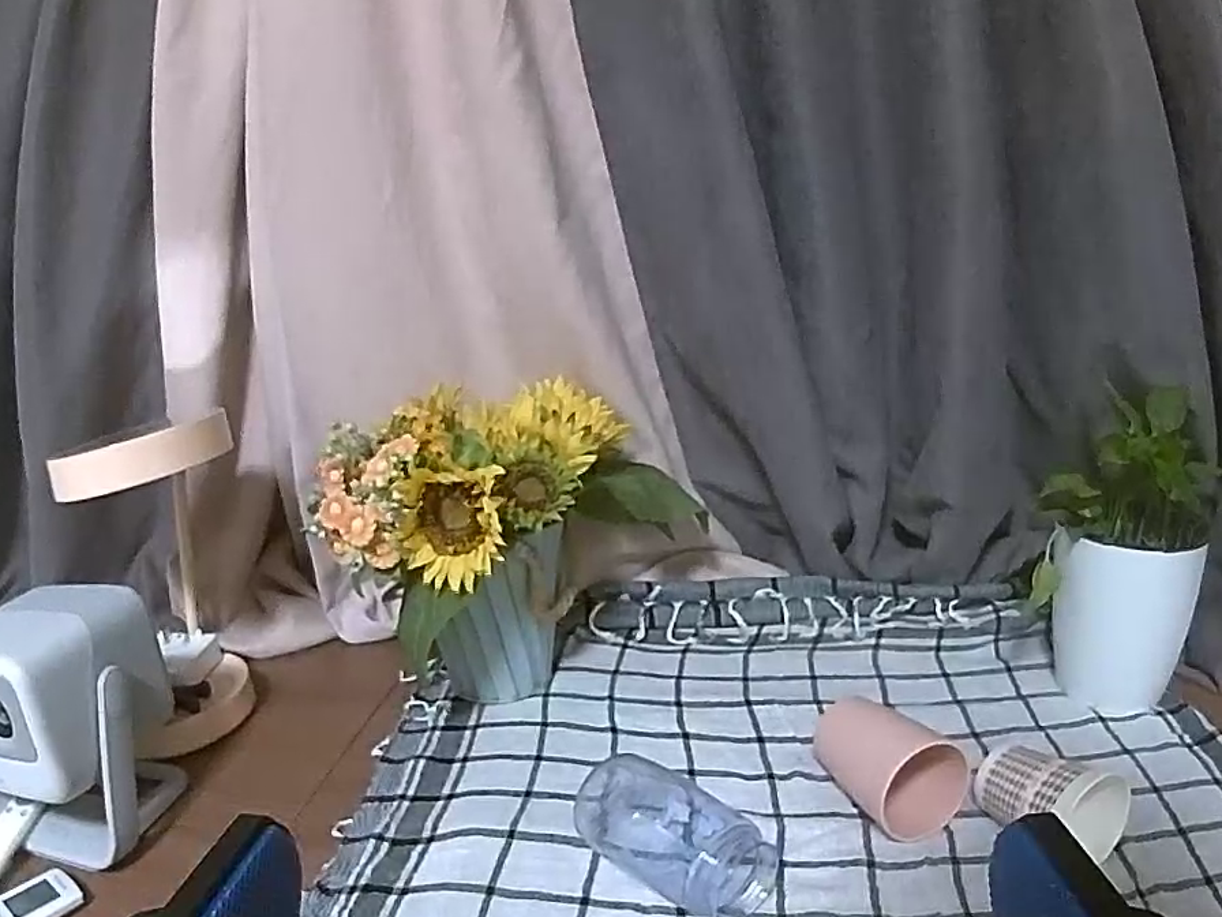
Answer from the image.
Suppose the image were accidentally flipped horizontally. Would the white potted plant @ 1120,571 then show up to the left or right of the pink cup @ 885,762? left
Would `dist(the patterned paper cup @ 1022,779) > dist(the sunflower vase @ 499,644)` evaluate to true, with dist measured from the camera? no
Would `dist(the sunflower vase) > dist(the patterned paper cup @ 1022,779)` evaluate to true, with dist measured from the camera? yes
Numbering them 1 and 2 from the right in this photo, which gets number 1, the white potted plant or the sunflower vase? the white potted plant
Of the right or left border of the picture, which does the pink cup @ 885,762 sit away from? left
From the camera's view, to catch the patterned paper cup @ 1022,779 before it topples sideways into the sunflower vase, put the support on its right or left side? left
